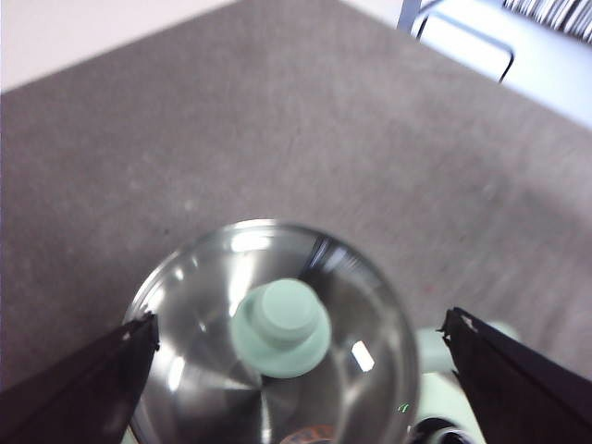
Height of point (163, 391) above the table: 12.7 cm
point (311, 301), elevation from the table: 18.3 cm
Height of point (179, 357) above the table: 12.4 cm
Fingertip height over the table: 24.6 cm
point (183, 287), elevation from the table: 14.0 cm
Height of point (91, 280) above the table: 0.0 cm
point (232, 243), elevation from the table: 14.4 cm
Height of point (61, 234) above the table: 0.0 cm
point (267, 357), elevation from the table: 16.4 cm
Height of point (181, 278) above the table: 14.3 cm
